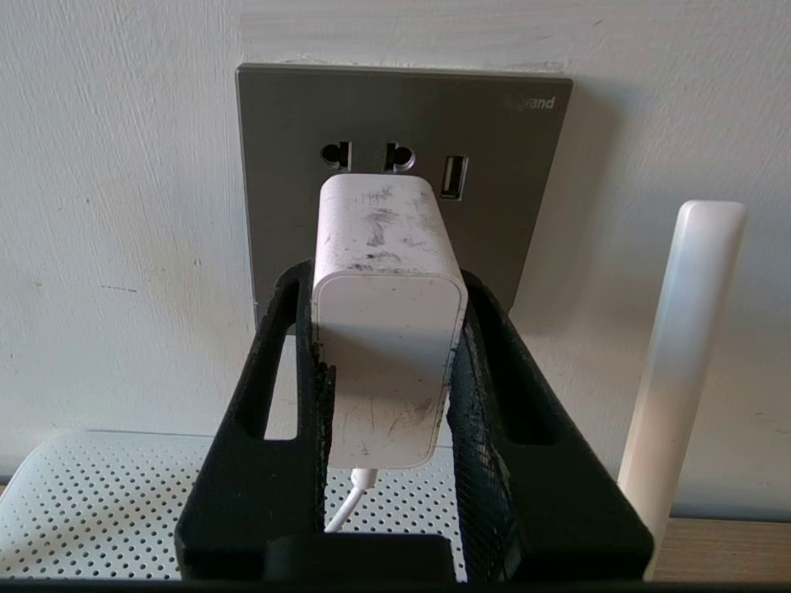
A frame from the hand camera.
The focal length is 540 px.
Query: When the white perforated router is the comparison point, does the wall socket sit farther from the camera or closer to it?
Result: farther
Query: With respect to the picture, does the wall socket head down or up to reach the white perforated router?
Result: down
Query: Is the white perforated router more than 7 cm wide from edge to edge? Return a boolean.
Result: false
